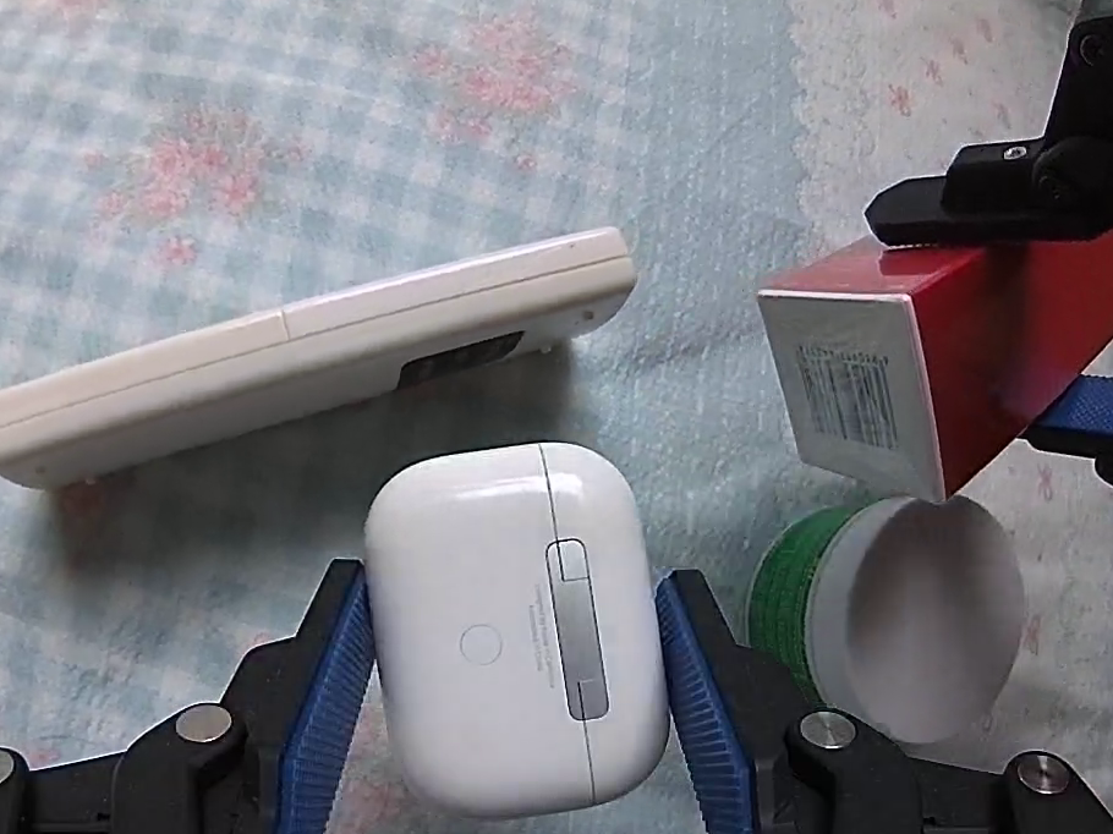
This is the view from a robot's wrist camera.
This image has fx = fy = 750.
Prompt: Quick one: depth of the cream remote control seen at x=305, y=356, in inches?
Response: 6.3

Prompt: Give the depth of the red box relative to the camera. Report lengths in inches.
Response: 5.3

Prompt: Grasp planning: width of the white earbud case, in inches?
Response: 1.7

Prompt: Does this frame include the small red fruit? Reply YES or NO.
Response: NO.

